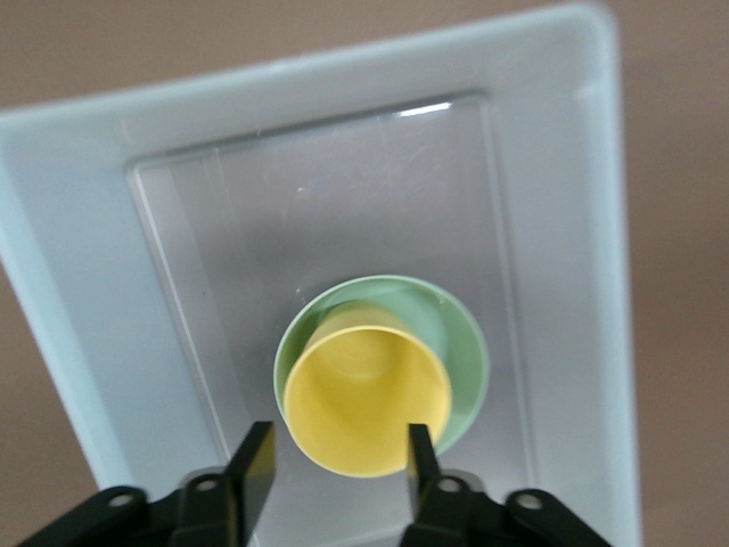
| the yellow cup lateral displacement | Right: 0.4 in |
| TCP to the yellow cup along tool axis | 4.7 in |
